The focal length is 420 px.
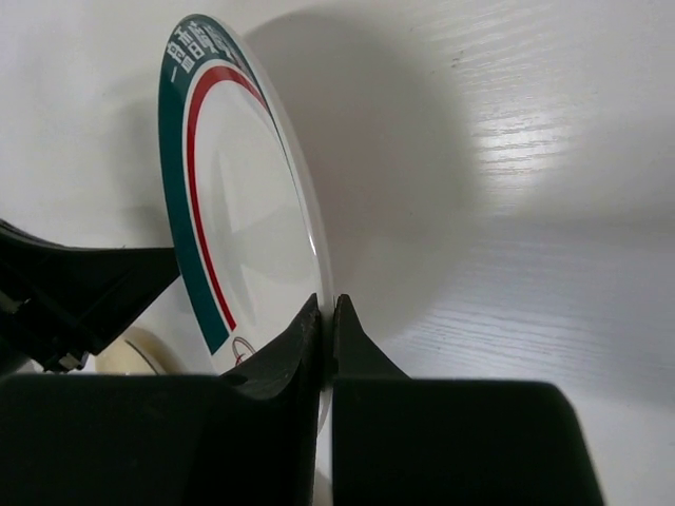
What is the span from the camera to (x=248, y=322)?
242mm

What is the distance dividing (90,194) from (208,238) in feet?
0.602

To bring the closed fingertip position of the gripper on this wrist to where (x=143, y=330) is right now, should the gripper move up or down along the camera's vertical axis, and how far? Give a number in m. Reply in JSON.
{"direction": "down", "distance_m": 0.054}

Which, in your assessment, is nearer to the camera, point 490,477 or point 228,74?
point 490,477

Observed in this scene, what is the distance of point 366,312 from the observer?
21.8cm

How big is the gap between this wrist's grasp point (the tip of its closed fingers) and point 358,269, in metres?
0.066

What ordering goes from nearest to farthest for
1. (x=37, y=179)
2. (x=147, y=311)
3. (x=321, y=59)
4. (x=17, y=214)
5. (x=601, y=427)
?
(x=601, y=427) → (x=321, y=59) → (x=147, y=311) → (x=37, y=179) → (x=17, y=214)

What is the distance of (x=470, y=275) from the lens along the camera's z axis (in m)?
0.180

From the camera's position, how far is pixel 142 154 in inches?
11.59

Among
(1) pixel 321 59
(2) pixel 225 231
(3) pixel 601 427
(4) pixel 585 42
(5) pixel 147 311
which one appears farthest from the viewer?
(5) pixel 147 311

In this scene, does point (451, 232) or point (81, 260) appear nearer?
point (451, 232)

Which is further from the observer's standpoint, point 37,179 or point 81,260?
point 37,179

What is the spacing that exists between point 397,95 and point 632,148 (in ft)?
0.293

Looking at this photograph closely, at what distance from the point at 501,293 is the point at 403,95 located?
0.093m

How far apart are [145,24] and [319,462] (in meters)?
0.285

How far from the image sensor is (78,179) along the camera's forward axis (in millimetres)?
362

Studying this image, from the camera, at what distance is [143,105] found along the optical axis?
277mm

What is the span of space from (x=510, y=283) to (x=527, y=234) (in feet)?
0.072

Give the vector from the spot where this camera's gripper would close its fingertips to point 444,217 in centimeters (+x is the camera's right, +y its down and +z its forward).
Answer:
(4.8, -3.3, 3.0)

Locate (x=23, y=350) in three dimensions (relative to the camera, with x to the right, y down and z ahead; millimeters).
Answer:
(-180, 56, 228)

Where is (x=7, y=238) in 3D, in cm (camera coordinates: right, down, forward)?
(-19.1, -0.6, 23.0)

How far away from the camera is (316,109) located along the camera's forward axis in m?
0.200

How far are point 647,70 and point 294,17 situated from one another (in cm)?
14.4

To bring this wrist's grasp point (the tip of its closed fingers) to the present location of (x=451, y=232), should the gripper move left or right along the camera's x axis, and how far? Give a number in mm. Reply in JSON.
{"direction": "right", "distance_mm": 51}

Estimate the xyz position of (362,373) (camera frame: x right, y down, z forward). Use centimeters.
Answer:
(0.3, 2.4, 7.9)

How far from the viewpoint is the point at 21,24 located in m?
0.339

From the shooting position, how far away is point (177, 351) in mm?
348
